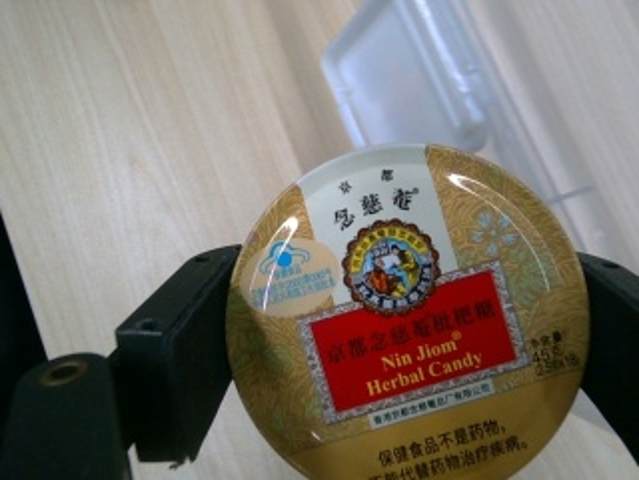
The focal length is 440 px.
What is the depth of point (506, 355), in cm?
7.8
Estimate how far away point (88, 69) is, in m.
0.230
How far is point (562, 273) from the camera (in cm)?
7.9
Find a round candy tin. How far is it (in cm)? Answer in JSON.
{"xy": [406, 321], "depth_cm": 7.8}
